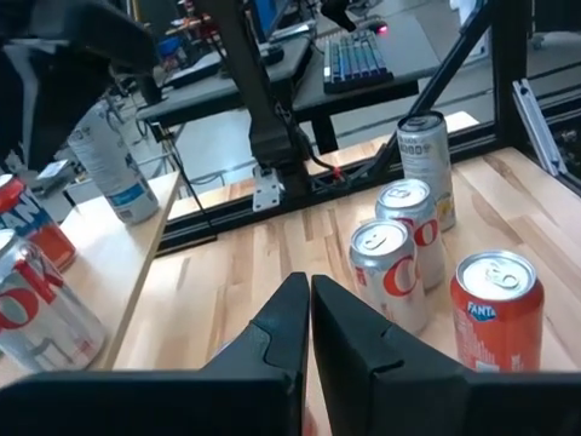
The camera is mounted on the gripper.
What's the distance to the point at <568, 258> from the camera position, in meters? 0.448m.
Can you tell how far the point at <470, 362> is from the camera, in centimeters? 34.6cm.
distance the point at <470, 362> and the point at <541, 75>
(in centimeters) 277.5cm.
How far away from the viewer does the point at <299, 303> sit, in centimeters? 8.3cm.
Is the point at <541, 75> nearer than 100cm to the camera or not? No.
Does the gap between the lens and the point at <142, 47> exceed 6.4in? Yes.
